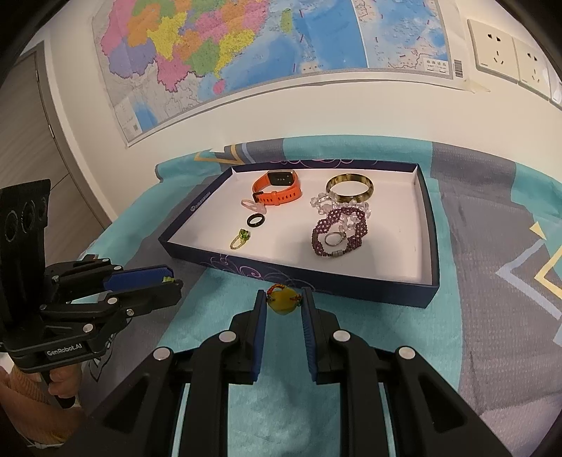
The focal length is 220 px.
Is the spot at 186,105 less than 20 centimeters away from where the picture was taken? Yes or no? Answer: no
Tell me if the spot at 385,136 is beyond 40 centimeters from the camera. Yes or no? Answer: no
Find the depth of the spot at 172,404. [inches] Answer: 2.1 inches
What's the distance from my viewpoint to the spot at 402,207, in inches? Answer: 8.7 inches
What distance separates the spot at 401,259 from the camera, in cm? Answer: 17.4 centimeters
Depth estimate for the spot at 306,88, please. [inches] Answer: 11.1 inches
